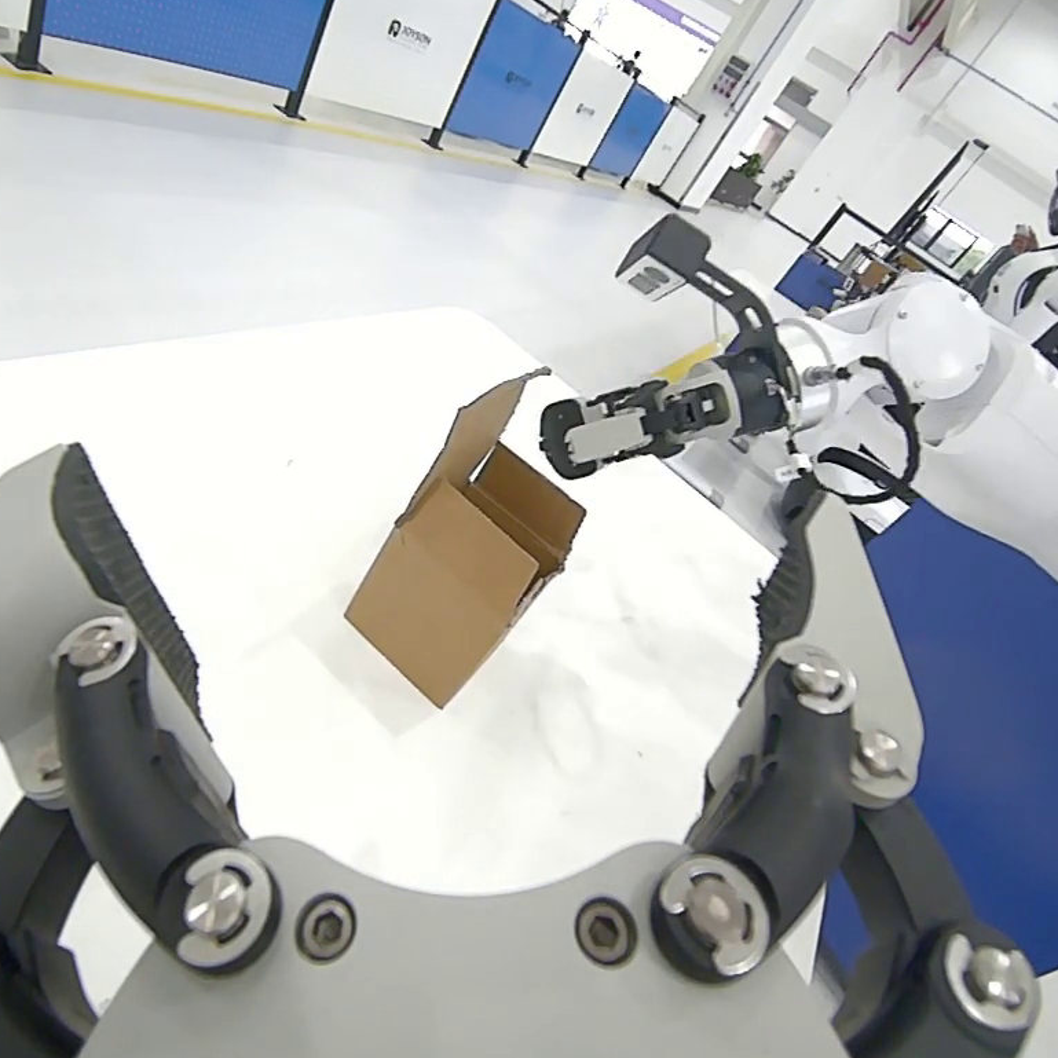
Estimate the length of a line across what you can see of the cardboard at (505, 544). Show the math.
True size ≈ 8.5 cm
Edge pixels: (415, 493), (556, 573)
Size in the image = sqrt((556 - 415)^2 + (573 - 493)^2) = 162 px
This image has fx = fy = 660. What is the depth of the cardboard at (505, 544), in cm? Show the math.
Depth = focal length * true size / size in the image = 660 * 8.5 / 162 = 34.6 cm
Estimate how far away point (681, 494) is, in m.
0.730
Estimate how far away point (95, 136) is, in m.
2.220
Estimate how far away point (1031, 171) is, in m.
5.477
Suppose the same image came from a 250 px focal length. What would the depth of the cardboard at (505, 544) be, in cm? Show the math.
Depth = focal length * true size / size in the image = 250 * 8.5 / 162 = 13.1 cm
